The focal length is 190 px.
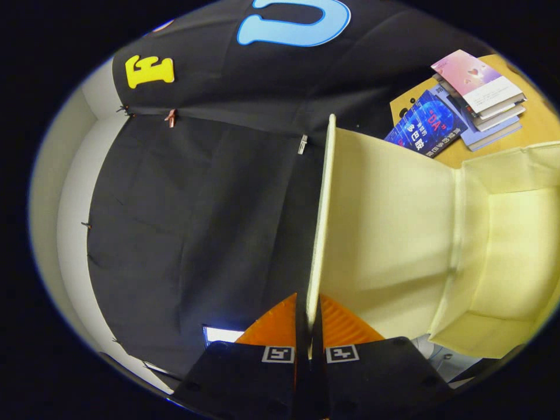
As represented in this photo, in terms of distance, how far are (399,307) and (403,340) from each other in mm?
138

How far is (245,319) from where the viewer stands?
2.308ft

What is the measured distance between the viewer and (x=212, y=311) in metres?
0.682

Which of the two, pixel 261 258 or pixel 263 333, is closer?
pixel 263 333

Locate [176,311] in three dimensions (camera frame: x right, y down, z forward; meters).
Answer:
(-0.489, 0.497, 0.647)

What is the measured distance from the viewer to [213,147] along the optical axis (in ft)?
2.618

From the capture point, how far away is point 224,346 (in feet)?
0.202

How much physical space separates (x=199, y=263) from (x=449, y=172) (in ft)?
2.749

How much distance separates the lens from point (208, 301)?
2.259ft

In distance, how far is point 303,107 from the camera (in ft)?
2.432

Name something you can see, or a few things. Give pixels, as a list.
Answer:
- storage box (521, 251)
- pale wall strip (72, 234)
- wooden table (542, 125)

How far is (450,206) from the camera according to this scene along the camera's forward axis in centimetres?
18.0

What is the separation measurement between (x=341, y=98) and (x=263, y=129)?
39.3 centimetres

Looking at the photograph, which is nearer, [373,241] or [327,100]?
[373,241]

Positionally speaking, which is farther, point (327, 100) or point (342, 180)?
point (327, 100)

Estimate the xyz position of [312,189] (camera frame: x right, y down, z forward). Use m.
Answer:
(0.143, -0.108, 0.846)

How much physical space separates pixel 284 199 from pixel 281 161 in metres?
0.201

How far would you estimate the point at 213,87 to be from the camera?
2.024 feet
